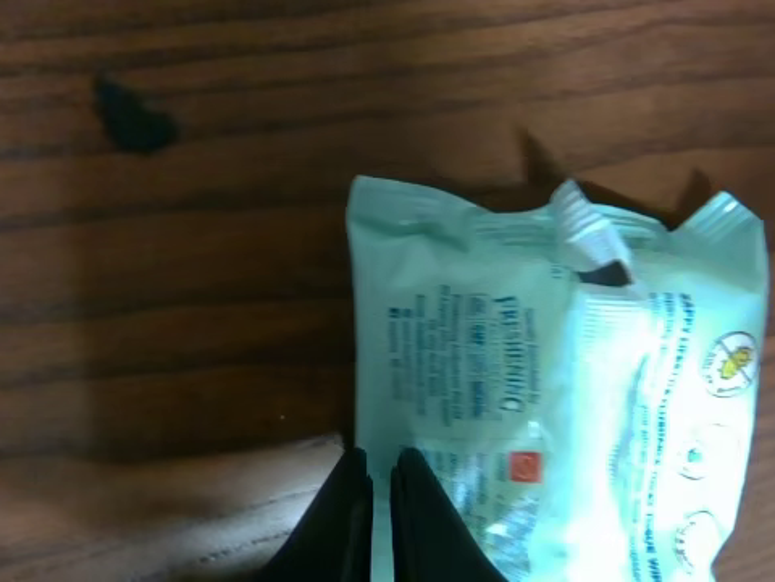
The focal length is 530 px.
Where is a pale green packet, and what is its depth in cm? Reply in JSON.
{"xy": [564, 387], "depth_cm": 8.9}
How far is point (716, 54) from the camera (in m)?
0.116
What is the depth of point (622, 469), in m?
0.097
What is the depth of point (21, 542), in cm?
9.7
